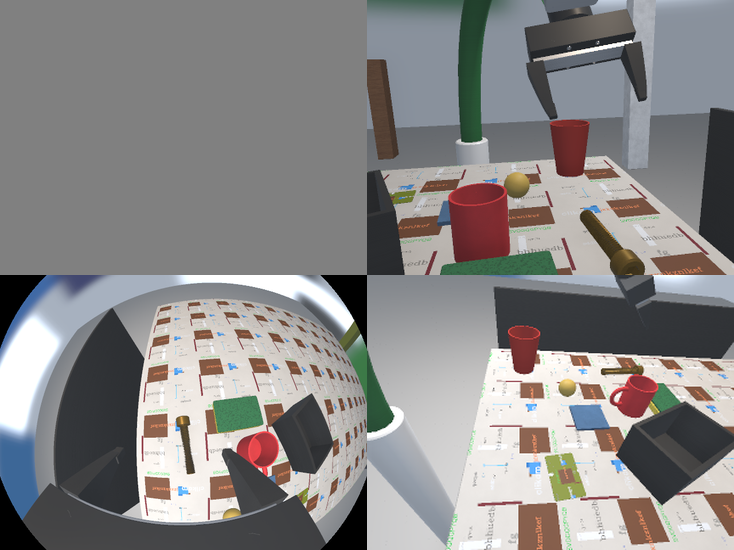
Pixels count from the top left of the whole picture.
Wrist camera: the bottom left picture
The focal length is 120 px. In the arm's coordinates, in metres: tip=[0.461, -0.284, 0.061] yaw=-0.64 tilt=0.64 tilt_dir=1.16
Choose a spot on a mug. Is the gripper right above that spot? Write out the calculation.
Mug: pixel (259, 449)
Spot straight below the gripper: (189, 450)
Error right in the picture: about 0.166 m
Error up in the picture: about -0.011 m
Picture right, in the arm's axes = (cos(yaw), sin(yaw)) = (cos(-0.64), sin(-0.64)) = (0.802, -0.597)
Picture up, in the arm's axes = (-sin(yaw), cos(yaw)) = (0.597, 0.802)
Move = error right * picture right + error up * picture up = 0.166 * (0.802, -0.597) + (-0.011) * (0.597, 0.802) = (0.127, -0.108) m
New position = tip + move = (0.461, -0.284) + (0.127, -0.108) = (0.588, -0.392) m
Length of the move = sqrt(0.127^2 + (-0.108)^2) = 0.167 m
Lined up (within 0.02 m)? 0.167 >= 0.02, so no
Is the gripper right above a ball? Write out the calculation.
Ball: pixel (231, 513)
Spot straight below the gripper: (189, 450)
Error right in the picture: about 0.092 m
Error up in the picture: about -0.149 m
Picture right, in the arm's axes = (cos(yaw), sin(yaw)) = (cos(-0.64), sin(-0.64)) = (0.802, -0.597)
Picture up, in the arm's axes = (-sin(yaw), cos(yaw)) = (0.597, 0.802)
Move = error right * picture right + error up * picture up = 0.092 * (0.802, -0.597) + (-0.149) * (0.597, 0.802) = (-0.015, -0.174) m
New position = tip + move = (0.461, -0.284) + (-0.015, -0.174) = (0.446, -0.458) m
Length of the move = sqrt((-0.015)^2 + (-0.174)^2) = 0.175 m
Lined up (within 0.02 m)? 0.175 >= 0.02, so no
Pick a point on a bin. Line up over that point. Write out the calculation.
Bin: pixel (311, 432)
Spot straight below the gripper: (189, 450)
Error right in the picture: about 0.347 m
Error up in the picture: about 0.010 m
Picture right, in the arm's axes = (cos(yaw), sin(yaw)) = (cos(-0.64), sin(-0.64)) = (0.802, -0.597)
Picture up, in the arm's axes = (-sin(yaw), cos(yaw)) = (0.597, 0.802)
Move = error right * picture right + error up * picture up = 0.347 * (0.802, -0.597) + 0.010 * (0.597, 0.802) = (0.284, -0.199) m
New position = tip + move = (0.461, -0.284) + (0.284, -0.199) = (0.745, -0.483) m
Length of the move = sqrt(0.284^2 + (-0.199)^2) = 0.347 m
Lined up before the move (within 0.02 m)? 0.347 >= 0.02, so no
